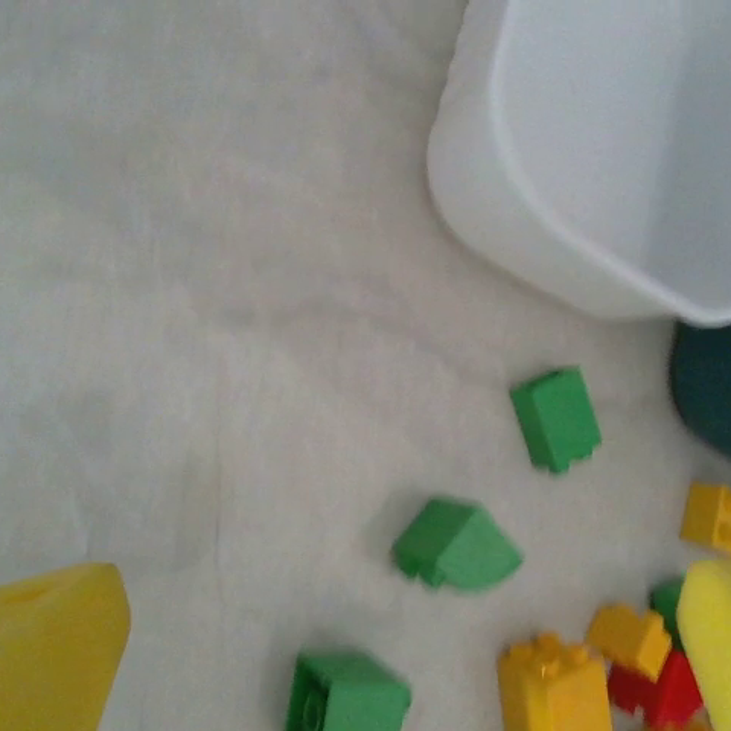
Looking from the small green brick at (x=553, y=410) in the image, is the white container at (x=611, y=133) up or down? up
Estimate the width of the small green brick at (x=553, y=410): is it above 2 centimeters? yes
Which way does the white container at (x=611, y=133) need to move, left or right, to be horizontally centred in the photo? left
